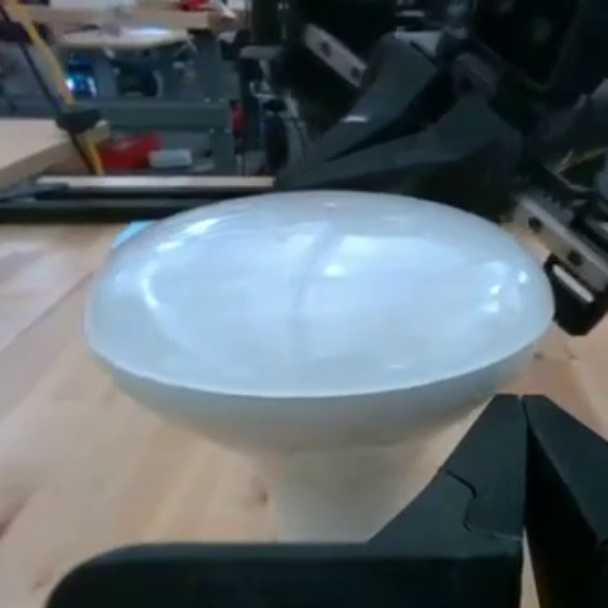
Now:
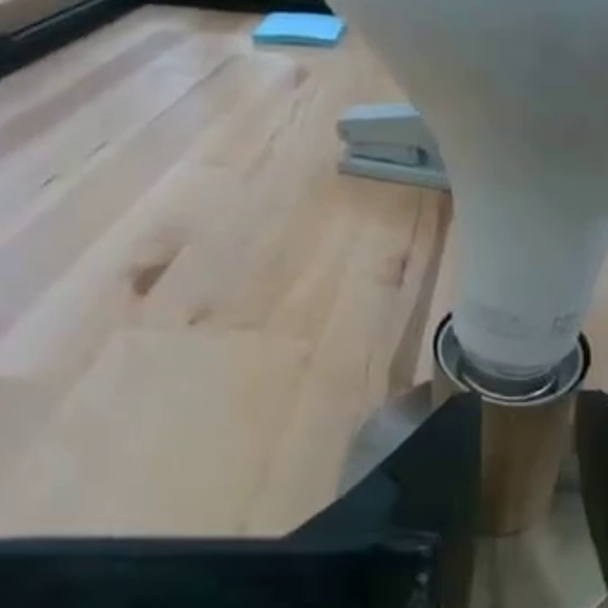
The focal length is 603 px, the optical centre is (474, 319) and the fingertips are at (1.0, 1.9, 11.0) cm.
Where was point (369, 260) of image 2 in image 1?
[233, 482]
